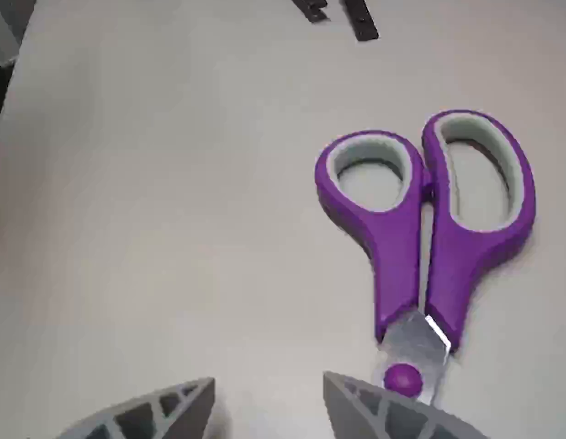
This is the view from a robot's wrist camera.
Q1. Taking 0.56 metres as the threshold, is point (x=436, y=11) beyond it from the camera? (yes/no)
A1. No

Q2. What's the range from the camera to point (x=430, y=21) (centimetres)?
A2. Point (x=430, y=21) sits about 27.5 centimetres away.

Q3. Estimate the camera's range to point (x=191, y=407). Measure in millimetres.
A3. Roughly 95 millimetres from the viewpoint.

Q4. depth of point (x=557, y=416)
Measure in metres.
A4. It's roughly 0.102 metres from the lens.

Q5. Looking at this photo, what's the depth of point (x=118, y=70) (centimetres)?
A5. Maybe 32.1 centimetres.

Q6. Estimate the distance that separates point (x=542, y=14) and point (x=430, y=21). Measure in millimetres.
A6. Best guess: 68 millimetres.

